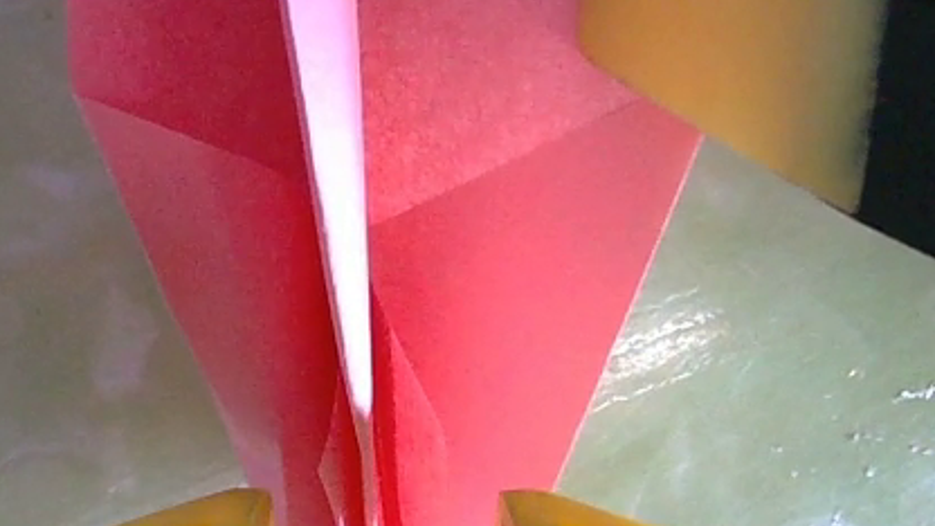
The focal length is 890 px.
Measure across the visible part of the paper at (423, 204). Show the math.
True size ≈ 8.0 cm
Opposite edges: (126, 204), (670, 204)
Size in the image = 670 − 126 = 544 px
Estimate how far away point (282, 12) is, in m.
0.118
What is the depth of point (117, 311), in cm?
12.0
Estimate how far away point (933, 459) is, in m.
0.152
